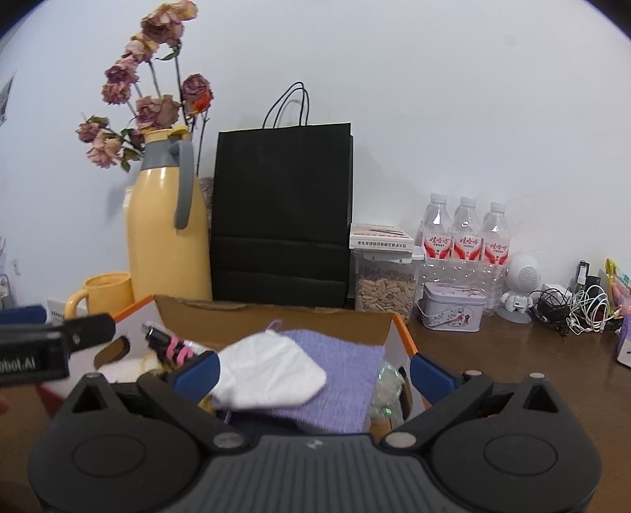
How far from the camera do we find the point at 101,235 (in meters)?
0.71

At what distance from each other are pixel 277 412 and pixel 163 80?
2.654ft

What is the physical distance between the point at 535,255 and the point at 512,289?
11.4cm

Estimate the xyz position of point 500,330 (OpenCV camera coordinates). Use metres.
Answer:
(0.341, 0.084, 0.461)

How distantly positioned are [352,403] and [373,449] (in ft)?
0.47

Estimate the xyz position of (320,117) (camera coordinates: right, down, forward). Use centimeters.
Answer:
(1.0, -34.0, 52.8)

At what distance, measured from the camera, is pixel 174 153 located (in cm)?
36.8

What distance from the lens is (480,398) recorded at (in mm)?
72

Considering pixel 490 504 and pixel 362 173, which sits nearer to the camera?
pixel 490 504

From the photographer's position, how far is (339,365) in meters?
0.23

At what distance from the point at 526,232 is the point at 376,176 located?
1.150 feet

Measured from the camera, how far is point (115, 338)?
0.28 meters

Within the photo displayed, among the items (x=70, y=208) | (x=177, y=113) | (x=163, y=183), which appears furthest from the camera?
(x=70, y=208)

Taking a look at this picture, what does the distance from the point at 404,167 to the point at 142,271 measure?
1.666ft

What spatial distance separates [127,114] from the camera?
0.59 metres

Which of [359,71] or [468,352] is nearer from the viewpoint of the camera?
[468,352]

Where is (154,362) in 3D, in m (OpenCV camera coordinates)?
(-0.149, 0.072, 0.235)

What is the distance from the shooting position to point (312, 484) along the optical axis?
43 mm

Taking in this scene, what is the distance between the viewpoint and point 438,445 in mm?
52

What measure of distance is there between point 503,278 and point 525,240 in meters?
0.12

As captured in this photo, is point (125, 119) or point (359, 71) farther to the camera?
point (125, 119)

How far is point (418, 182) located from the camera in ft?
1.75

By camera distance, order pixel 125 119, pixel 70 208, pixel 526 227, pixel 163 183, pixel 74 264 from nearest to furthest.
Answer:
1. pixel 163 183
2. pixel 526 227
3. pixel 125 119
4. pixel 70 208
5. pixel 74 264
